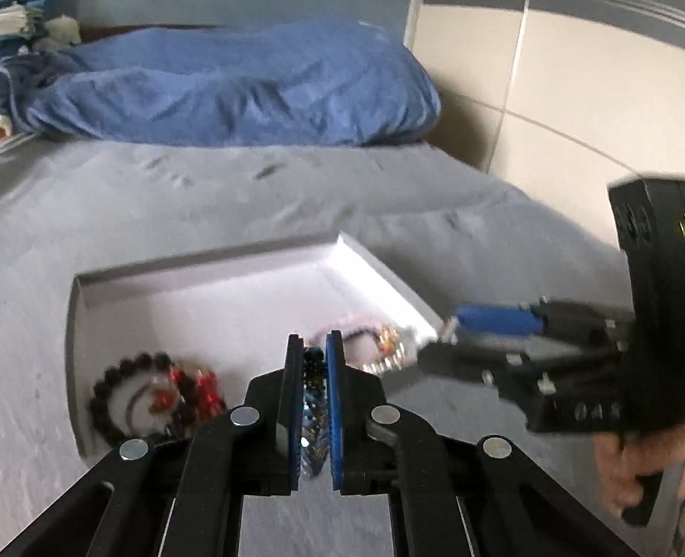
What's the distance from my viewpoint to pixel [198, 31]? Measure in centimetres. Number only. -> 92.4
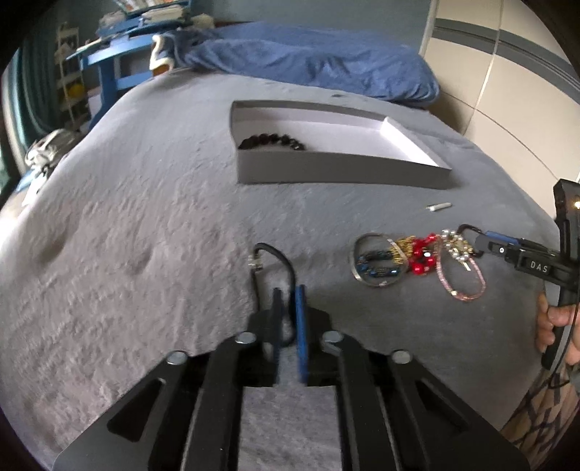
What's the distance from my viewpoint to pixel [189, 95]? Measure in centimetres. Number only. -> 43.9
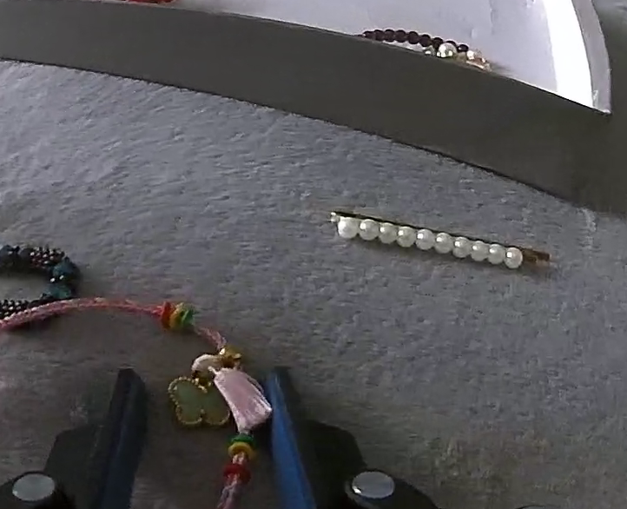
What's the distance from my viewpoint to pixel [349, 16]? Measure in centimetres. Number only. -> 23.3
